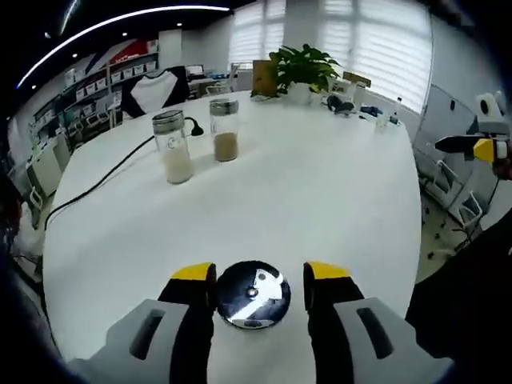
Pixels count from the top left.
Input: Which is the more distant of the pale-filled jar at (174, 148) and the seasoning bottle at (253, 294)? Answer in a sentence.
Output: As for the pale-filled jar at (174, 148) and the seasoning bottle at (253, 294), the farther away is the pale-filled jar.
Input: Can you tell how far the white tabletop at (320, 184) is from the camera in mm? Answer in a sentence.
Output: The distance between the lens and the white tabletop at (320, 184) is 295 mm.
Input: Measure the width of the brown-filled jar at (225, 131) from the image. Report lengths in mm. Answer in a sentence.
Output: The span of the brown-filled jar at (225, 131) from edge to edge is 52 mm.
Input: From this vantage point, how far off is the brown-filled jar at (225, 131) in mm? Answer in a sentence.
Output: The brown-filled jar at (225, 131) is at a depth of 301 mm.
Input: How far is the seasoning bottle at (253, 294) located from the pale-filled jar at (174, 148) in mm? Answer in a sentence.
Output: As the crow flies, the seasoning bottle at (253, 294) to the pale-filled jar at (174, 148) is 241 mm.
